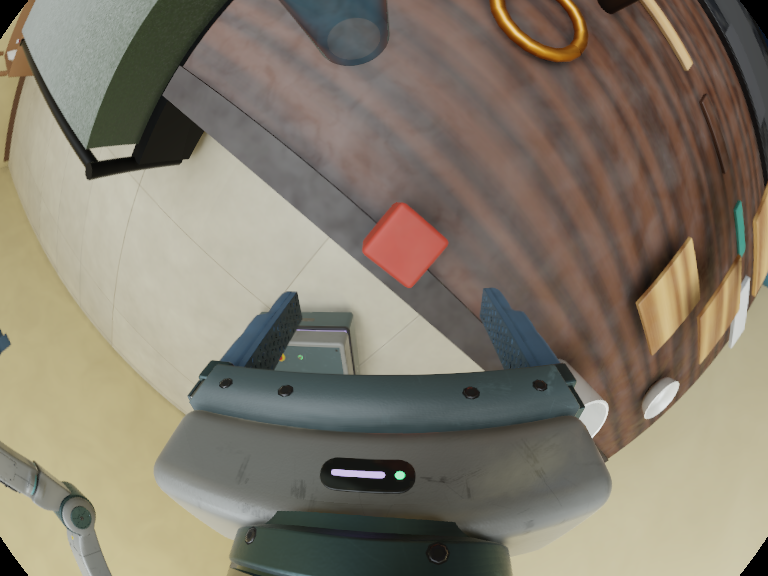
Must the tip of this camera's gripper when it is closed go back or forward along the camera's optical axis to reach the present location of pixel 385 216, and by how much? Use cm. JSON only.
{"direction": "forward", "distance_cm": 5.8}

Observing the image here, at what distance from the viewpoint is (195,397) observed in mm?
64

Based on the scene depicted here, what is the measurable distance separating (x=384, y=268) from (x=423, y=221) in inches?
1.83

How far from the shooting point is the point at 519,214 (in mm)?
240

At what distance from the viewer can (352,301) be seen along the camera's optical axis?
3.819ft

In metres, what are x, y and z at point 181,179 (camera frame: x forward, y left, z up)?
(0.951, 0.922, 0.494)

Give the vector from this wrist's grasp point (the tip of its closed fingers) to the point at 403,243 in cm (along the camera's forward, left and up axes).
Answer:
(4.1, -1.1, 4.3)

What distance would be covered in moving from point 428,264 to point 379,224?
0.168ft

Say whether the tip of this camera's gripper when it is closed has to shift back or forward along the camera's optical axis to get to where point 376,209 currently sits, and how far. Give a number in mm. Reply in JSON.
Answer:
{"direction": "forward", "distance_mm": 83}

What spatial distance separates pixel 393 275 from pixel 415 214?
0.050 m

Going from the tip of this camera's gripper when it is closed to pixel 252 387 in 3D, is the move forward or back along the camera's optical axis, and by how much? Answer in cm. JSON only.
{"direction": "back", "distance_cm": 9.3}

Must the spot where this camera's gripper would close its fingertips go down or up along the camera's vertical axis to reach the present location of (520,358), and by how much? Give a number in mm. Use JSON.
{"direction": "down", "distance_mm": 19}

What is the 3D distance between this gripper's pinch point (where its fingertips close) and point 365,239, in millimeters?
91

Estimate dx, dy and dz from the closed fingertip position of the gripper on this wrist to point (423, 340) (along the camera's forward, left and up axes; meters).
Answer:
(1.068, -0.177, -0.229)

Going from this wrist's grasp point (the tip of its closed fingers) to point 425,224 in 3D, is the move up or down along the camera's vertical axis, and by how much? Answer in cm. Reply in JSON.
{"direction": "up", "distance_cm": 5.7}

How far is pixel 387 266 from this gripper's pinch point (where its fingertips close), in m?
0.053

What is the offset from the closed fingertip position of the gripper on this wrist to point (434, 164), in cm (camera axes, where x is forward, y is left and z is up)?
(6.3, -4.2, 12.0)

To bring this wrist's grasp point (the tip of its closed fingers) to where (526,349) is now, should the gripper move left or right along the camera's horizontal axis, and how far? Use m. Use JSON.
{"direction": "right", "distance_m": 0.055}

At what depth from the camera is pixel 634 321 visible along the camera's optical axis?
283mm

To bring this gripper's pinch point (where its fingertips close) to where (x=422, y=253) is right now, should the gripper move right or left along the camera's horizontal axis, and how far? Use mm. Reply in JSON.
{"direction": "right", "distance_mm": 26}
